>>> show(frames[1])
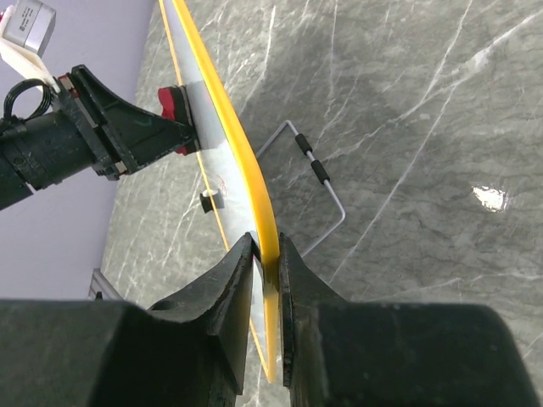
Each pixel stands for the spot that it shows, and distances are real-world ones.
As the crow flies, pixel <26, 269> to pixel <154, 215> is 358 millimeters.
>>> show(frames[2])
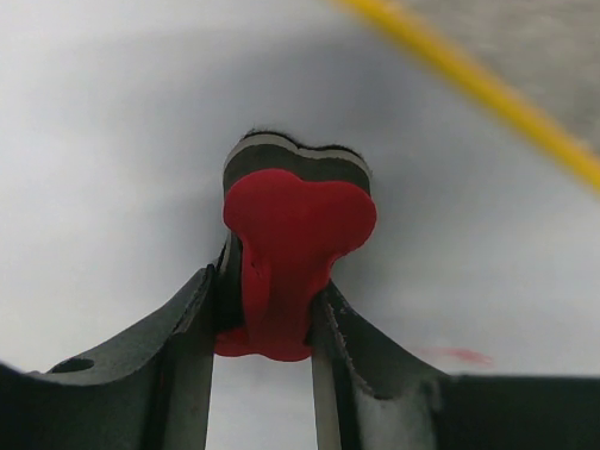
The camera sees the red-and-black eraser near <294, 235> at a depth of 109 millimeters.
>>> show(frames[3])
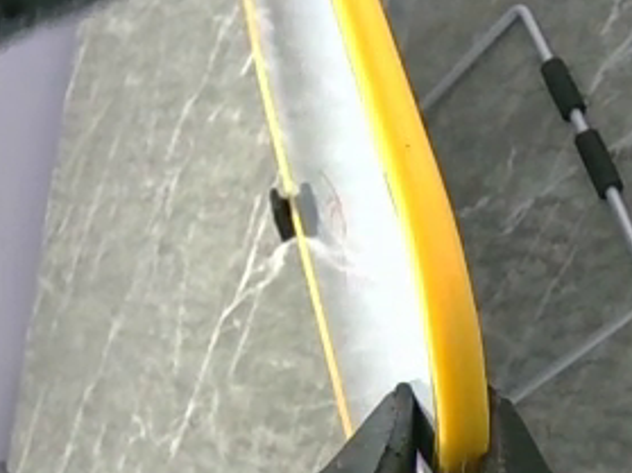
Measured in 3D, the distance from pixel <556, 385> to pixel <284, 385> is 193 millimeters.
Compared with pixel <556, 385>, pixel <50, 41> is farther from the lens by 509 millimeters.
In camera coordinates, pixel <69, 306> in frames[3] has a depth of 769 millimeters.
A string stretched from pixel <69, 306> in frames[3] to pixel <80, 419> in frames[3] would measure 98 millimeters.
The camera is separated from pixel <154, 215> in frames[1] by 625 millimeters.
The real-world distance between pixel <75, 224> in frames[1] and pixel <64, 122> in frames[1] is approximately 582 millimeters.
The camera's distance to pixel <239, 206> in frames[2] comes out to 107 millimeters.
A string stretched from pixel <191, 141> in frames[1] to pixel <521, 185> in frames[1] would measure 294 millimeters.
